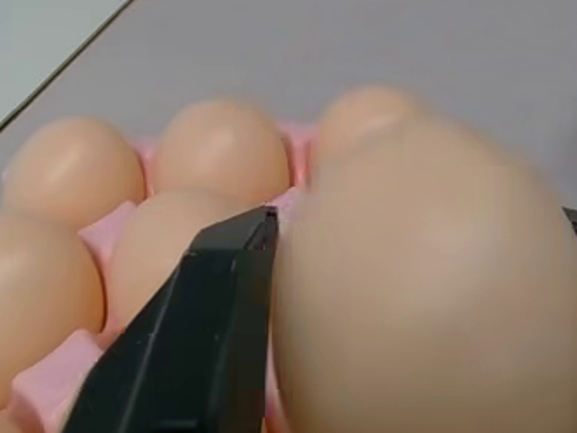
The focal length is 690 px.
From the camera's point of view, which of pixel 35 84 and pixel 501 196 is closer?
pixel 501 196

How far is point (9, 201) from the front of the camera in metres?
0.19

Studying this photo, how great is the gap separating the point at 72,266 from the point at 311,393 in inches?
3.65

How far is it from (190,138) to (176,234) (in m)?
0.04

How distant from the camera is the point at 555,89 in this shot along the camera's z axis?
0.798ft

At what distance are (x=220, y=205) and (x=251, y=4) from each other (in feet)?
0.66

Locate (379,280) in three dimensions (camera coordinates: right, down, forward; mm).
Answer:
(10, 7, 74)

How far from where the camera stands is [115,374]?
6.8cm

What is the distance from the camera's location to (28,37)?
32.9 cm

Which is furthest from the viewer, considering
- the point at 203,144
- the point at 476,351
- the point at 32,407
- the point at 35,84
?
the point at 35,84

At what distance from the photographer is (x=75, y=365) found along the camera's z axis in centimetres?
13.8

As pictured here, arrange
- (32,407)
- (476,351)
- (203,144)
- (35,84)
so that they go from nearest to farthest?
1. (476,351)
2. (32,407)
3. (203,144)
4. (35,84)

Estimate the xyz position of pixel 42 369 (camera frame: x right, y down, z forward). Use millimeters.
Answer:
(-48, 30, 140)

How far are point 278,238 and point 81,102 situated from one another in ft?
0.69

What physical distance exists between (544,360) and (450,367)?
10 mm

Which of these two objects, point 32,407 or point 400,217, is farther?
point 32,407

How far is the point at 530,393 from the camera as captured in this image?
2.76 inches

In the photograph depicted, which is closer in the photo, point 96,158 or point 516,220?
point 516,220

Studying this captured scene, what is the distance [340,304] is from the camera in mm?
76

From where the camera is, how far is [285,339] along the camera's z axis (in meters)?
0.08

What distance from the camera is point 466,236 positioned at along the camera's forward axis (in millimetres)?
73

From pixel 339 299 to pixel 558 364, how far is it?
0.03m

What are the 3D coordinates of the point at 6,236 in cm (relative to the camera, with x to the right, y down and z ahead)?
(-6.2, 0.4, 15.7)
